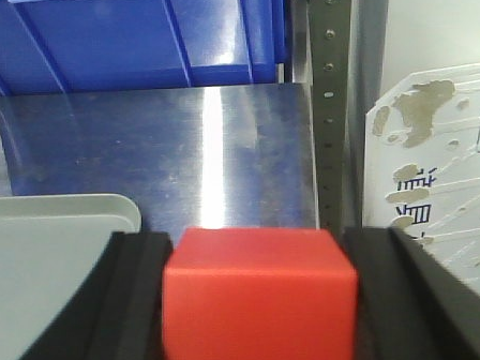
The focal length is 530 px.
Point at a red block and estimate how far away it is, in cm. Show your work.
Location: (258, 300)
Edges: (163, 312), (355, 312)
Span in pixels = 355 - 163 = 192 px
Real span ≈ 3.3 cm
Depth = focal length * real span / span in pixels = 530 * 3.3 / 192 = 9.1 cm
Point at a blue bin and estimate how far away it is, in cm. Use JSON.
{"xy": [180, 6], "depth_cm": 48.4}
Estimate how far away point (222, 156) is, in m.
0.477
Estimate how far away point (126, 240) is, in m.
0.108
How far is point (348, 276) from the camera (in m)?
0.093
